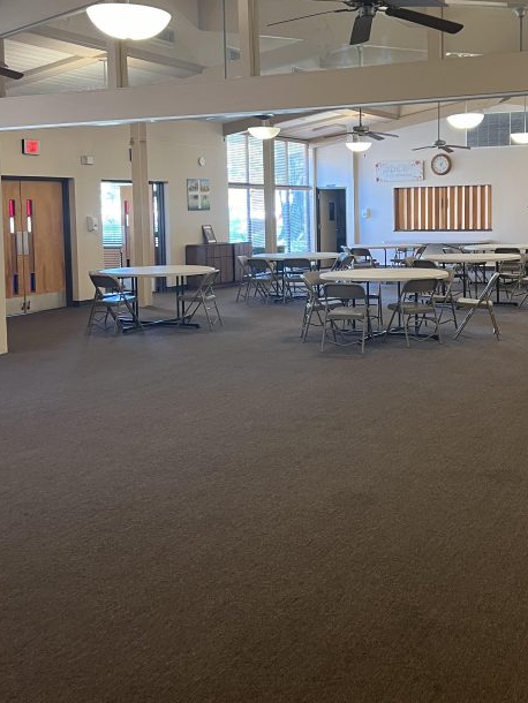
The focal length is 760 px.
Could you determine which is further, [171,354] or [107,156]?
[107,156]

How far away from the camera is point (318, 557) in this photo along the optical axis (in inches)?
128

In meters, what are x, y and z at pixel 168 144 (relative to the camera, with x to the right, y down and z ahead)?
(-1.69, -3.67, 13.40)

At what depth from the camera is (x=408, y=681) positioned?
240 centimetres

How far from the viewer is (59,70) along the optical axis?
10266 mm

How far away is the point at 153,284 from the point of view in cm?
1380

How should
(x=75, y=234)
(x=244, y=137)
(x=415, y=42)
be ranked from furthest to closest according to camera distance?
1. (x=244, y=137)
2. (x=75, y=234)
3. (x=415, y=42)

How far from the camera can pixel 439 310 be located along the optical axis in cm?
1027

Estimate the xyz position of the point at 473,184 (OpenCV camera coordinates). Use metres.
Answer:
(4.48, -3.56, 15.78)

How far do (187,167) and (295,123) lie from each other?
110 inches

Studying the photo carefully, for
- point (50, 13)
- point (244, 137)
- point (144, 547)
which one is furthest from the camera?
point (244, 137)

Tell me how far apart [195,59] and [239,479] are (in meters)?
8.45

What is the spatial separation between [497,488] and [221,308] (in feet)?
25.6

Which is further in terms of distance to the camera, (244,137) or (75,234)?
(244,137)

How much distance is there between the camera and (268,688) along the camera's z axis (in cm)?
242

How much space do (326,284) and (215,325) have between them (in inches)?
79.5

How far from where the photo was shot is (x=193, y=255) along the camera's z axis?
46.2 feet

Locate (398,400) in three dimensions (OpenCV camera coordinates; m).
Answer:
(0.99, 0.35, 5.64)

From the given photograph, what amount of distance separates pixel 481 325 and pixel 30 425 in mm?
5500

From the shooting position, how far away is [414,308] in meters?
7.94

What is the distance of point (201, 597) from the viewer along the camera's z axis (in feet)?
9.78

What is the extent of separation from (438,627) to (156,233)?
458 inches

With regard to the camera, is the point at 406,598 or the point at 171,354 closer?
the point at 406,598
